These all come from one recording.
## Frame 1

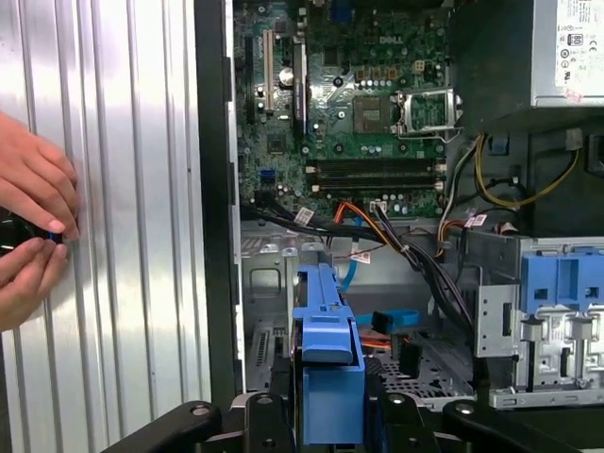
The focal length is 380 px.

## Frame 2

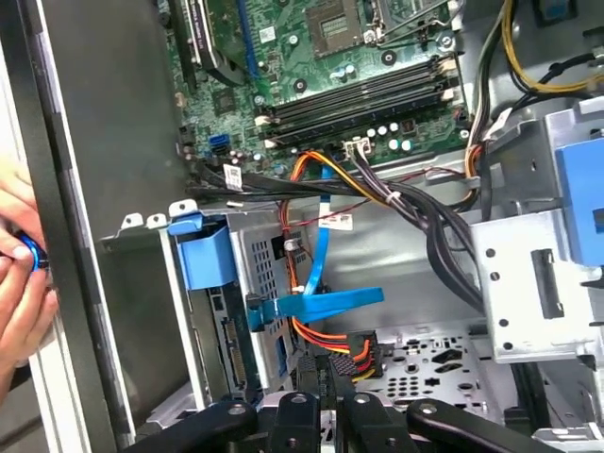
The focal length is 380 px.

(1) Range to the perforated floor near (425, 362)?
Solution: roughly 26.8 cm
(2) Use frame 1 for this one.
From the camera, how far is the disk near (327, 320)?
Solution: roughly 13.6 cm
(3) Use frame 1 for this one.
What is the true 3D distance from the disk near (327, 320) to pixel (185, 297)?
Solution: roughly 35.6 cm
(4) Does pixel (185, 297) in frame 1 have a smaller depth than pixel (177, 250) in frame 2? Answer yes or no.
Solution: no
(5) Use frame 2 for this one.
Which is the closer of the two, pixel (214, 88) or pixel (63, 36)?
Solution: pixel (63, 36)
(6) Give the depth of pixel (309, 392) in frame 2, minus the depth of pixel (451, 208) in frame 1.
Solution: -31.2 cm
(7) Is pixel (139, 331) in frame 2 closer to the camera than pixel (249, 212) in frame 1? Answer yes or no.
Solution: yes
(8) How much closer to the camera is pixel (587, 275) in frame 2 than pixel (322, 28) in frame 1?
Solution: 27.0 cm
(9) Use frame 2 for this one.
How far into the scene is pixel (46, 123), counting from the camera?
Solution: roughly 20.1 cm
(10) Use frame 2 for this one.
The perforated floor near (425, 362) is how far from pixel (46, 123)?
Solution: roughly 28.2 cm
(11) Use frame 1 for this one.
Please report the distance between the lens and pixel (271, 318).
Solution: roughly 45.3 cm
